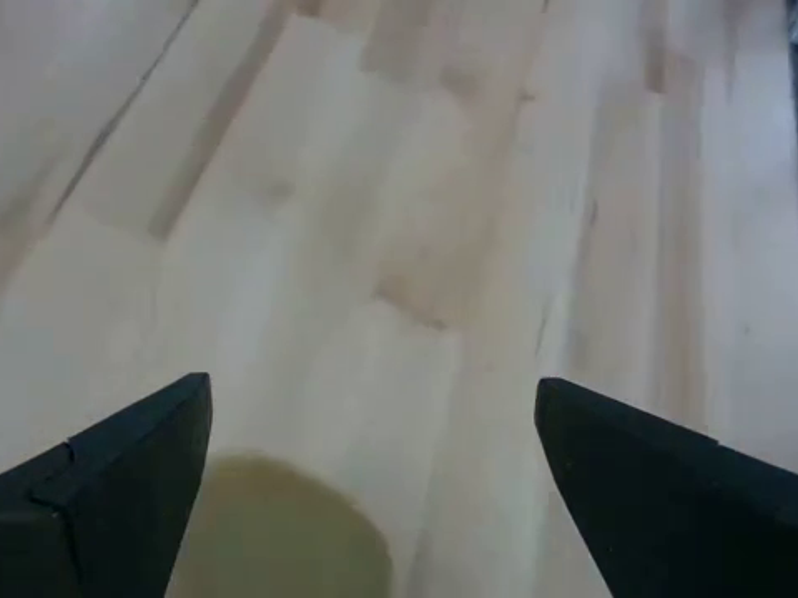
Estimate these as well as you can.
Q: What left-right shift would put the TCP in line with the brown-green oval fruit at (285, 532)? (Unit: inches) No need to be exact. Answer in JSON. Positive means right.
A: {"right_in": -1}
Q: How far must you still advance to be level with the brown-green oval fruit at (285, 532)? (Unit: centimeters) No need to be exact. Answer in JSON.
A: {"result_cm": 5}
